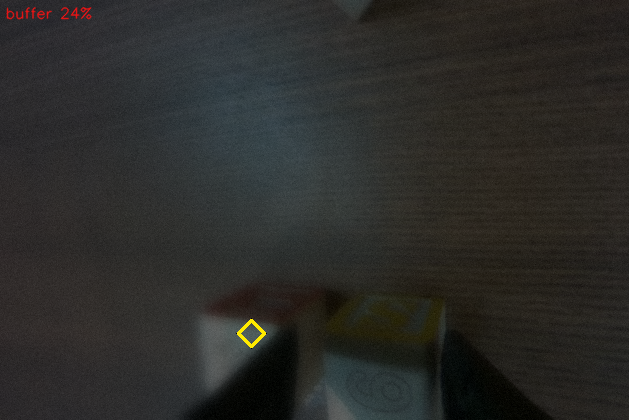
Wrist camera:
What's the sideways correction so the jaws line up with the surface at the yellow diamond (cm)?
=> left 3.4
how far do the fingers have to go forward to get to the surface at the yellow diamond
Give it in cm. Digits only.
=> 1.2
